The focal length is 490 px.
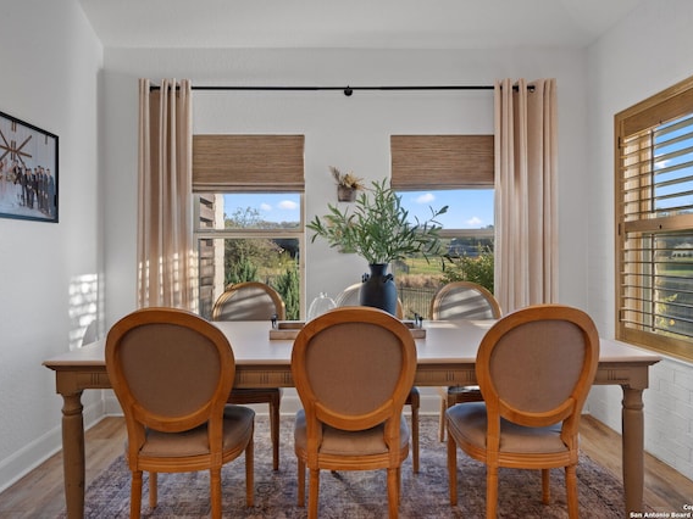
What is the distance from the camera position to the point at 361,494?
7.74 feet

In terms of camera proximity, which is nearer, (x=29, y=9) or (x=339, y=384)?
(x=339, y=384)

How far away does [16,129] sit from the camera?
102 inches

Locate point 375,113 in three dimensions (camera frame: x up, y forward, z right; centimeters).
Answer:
(110, 369, 22)

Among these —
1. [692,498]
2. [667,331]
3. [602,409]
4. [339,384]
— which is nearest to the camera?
[339,384]

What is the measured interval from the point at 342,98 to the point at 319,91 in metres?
0.18

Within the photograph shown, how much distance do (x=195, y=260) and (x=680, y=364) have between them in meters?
3.21

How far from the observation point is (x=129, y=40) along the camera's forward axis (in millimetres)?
3566

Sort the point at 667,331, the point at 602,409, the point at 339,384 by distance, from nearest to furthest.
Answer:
the point at 339,384 → the point at 667,331 → the point at 602,409

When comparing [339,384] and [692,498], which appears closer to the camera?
[339,384]

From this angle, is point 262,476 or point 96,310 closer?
point 262,476

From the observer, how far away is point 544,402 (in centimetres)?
182

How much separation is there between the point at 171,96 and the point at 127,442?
8.42 ft

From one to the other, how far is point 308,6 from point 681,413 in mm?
3323

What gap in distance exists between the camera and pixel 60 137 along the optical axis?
120 inches

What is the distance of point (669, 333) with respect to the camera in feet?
9.26

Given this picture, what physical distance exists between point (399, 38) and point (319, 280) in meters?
1.88

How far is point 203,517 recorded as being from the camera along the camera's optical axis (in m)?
2.16

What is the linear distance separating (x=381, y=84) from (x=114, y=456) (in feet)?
10.1

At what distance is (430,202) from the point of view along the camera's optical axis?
3.76 m

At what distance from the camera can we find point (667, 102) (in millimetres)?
2794

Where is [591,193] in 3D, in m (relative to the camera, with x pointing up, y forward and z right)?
(0.49, 3.64, 1.81)

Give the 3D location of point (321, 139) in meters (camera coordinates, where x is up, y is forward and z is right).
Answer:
(0.90, 3.68, -0.19)
